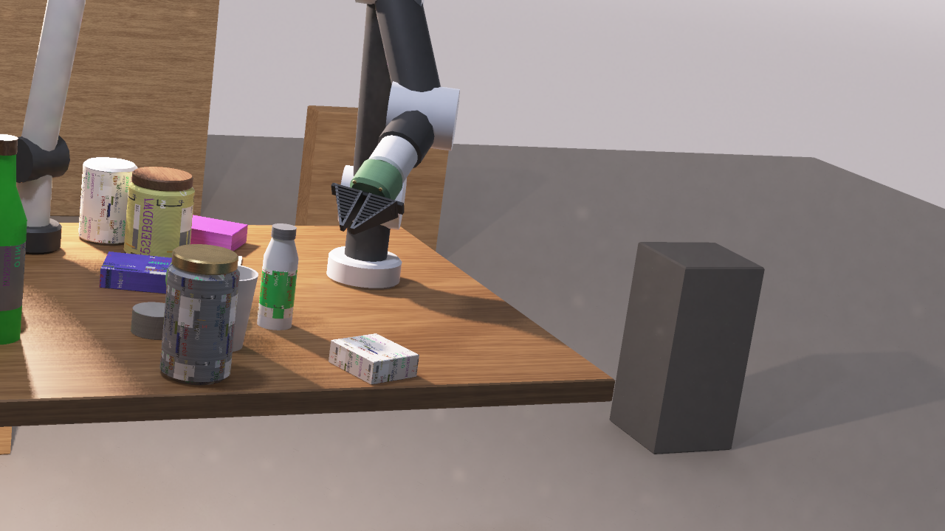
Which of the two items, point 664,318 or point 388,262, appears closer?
point 388,262

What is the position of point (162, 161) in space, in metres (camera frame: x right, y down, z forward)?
(-1.013, -0.341, 5.285)

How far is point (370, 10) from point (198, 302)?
1.658 ft

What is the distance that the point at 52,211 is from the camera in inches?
203.97

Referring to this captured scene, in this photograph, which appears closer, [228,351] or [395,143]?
[228,351]

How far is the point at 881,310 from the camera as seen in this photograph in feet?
17.75

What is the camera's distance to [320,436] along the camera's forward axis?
3.69 m

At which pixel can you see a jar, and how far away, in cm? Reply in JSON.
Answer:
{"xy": [199, 314], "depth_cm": 174.2}

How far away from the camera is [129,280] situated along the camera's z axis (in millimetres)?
2059

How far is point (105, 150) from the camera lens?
519.5 cm

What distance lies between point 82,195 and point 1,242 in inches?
18.42

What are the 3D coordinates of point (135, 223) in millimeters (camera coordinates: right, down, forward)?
(-454, -56, 2180)

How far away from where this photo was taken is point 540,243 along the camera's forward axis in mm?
5683

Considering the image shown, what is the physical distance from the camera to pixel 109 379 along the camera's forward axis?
1753mm

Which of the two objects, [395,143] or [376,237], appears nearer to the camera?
[395,143]

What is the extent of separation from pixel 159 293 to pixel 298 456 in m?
1.54

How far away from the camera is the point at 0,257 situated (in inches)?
70.16

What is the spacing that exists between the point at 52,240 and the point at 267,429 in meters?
1.58
